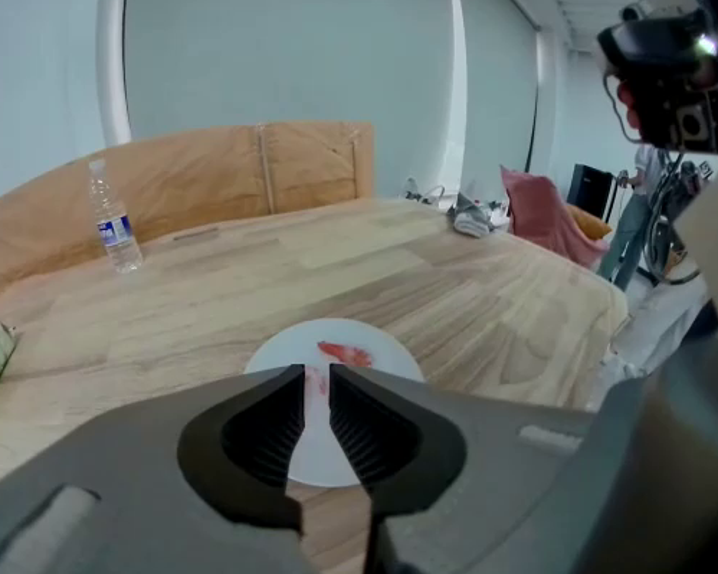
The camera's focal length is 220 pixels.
1. Depth-wise, how much farther is pixel (429, 137) than pixel (217, 371)?
My estimate is 99.3 centimeters.
2. In this picture, how far from the camera is pixel (289, 305)?
Approximately 27.7 centimeters.
3. How far back from the lens is pixel (158, 302)?
24.9 centimeters.
4. From this vantage point, how far off is pixel (350, 180)?
Its depth is about 74.5 centimeters.
5. Is pixel (511, 197) nearer than 80 centimeters to the camera or not? Return a boolean.
false
6. Judging from the image, how far is pixel (171, 367) from pixel (511, 197)?
They're about 174.8 centimeters apart.
